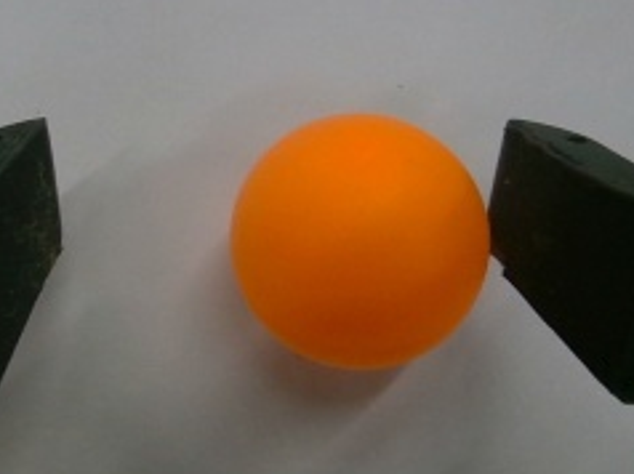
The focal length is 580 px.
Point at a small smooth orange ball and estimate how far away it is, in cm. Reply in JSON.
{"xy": [360, 240], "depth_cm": 7.7}
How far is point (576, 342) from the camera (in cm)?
7.9
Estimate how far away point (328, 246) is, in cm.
7.7
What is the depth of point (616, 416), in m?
0.109
